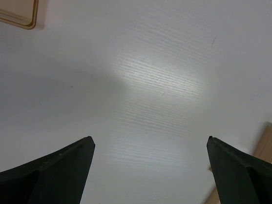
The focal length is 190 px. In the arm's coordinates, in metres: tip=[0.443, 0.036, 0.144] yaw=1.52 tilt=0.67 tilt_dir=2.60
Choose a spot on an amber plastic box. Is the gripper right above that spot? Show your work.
Amber plastic box: pixel (17, 12)
Spot straight below the gripper: (119, 105)
Gap right in the picture ~ -0.101 m
Gap up in the picture ~ 0.109 m
Picture right, in the arm's axes = (cos(yaw), sin(yaw)) = (cos(1.52), sin(1.52)) = (0.051, 0.999)
Picture up, in the arm's axes = (-sin(yaw), cos(yaw)) = (-0.999, 0.051)
Move = gap right * picture right + gap up * picture up = -0.101 * (0.051, 0.999) + 0.109 * (-0.999, 0.051) = (-0.114, -0.095) m
Goal = tip + move = (0.443, 0.036) + (-0.114, -0.095) = (0.329, -0.059) m
Distance to move = sqrt((-0.114)**2 + (-0.095)**2) = 0.148 m
Lined up (within 0.02 m)? 0.148 >= 0.02, so no
